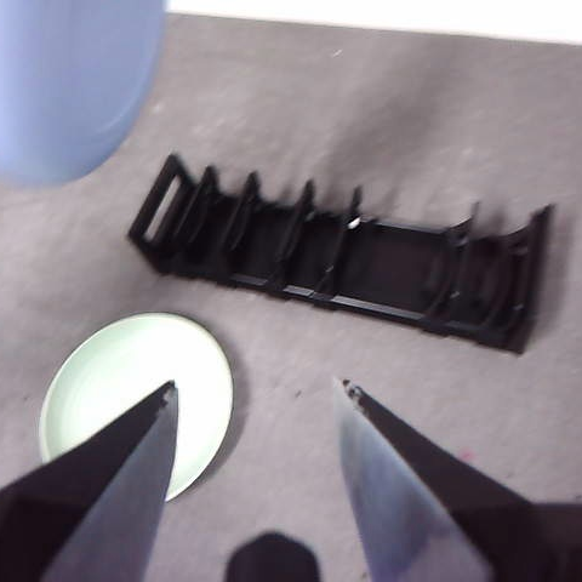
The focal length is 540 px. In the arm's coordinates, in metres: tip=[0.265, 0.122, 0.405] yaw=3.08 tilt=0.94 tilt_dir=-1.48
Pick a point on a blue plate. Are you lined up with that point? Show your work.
Blue plate: at (56, 85)
Spot straight below the gripper: (352, 562)
Offset right in the image: about -0.093 m
Offset up in the image: about 0.148 m
Image right, in the arm's axes = (cos(yaw), sin(yaw)) = (cos(3.08), sin(3.08)) = (-0.998, 0.062)
Image up, in the arm's axes = (-sin(yaw), cos(yaw)) = (-0.062, -0.998)
Move = offset right * image right + offset up * image up = -0.093 * (-0.998, 0.062) + 0.148 * (-0.062, -0.998) = (0.084, -0.153) m
Target = tip + move = (0.265, 0.122) + (0.084, -0.153) = (0.349, -0.031) m
Distance to move = sqrt(0.084^2 + (-0.153)^2) = 0.175 m
Lined up (within 0.02 m)? 0.175 >= 0.02, so no
